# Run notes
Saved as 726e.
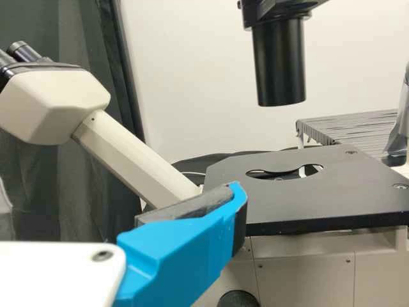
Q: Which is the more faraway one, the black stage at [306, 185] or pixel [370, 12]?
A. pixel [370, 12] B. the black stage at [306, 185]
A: A. pixel [370, 12]
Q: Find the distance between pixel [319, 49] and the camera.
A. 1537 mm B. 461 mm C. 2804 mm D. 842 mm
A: D. 842 mm
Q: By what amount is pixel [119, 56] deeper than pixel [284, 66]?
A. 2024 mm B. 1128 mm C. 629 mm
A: C. 629 mm
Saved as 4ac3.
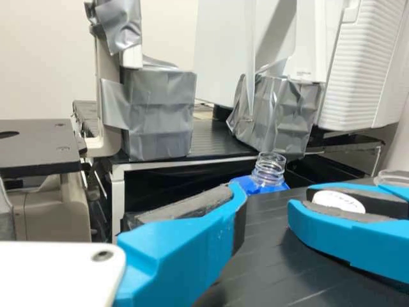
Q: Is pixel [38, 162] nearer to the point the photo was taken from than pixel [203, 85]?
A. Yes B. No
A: A. Yes
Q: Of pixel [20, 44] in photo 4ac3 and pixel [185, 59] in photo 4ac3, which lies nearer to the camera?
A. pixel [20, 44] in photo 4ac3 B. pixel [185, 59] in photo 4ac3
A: A. pixel [20, 44] in photo 4ac3
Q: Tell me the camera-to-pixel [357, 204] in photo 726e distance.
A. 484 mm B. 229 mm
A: B. 229 mm
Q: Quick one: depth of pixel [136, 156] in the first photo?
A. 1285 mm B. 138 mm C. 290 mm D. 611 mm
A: C. 290 mm
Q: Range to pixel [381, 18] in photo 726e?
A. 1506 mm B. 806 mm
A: B. 806 mm
